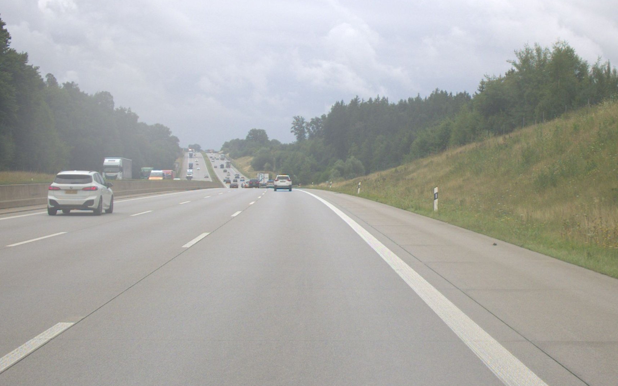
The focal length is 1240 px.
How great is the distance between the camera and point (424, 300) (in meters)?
14.7

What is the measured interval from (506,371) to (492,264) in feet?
36.0

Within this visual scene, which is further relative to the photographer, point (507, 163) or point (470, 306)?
point (507, 163)

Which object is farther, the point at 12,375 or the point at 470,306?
the point at 470,306

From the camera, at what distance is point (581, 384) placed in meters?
8.99

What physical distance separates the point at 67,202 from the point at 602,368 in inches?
1254

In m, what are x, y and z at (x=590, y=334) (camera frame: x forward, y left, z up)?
(11.67, -2.65, -1.33)

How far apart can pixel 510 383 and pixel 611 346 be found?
224cm

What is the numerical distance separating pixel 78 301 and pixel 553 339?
18.8 feet

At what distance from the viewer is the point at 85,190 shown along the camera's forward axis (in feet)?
131

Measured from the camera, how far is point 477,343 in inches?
437

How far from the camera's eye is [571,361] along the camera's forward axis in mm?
10037

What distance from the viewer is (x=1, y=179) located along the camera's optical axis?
48.2m

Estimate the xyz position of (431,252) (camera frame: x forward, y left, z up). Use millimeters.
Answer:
(23596, -2344, -1125)

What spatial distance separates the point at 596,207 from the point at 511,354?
30468mm

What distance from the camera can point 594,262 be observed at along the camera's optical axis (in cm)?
2015

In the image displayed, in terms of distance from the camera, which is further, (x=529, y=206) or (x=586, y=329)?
(x=529, y=206)

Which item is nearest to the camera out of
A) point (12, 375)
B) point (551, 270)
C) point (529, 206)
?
point (12, 375)

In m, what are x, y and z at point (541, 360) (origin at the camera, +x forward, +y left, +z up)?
(10.01, -1.88, -1.35)

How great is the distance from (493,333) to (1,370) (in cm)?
474

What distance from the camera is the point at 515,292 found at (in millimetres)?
15649

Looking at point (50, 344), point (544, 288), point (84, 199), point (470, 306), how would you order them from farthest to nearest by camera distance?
1. point (84, 199)
2. point (544, 288)
3. point (470, 306)
4. point (50, 344)

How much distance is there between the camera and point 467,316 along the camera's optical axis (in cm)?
1313
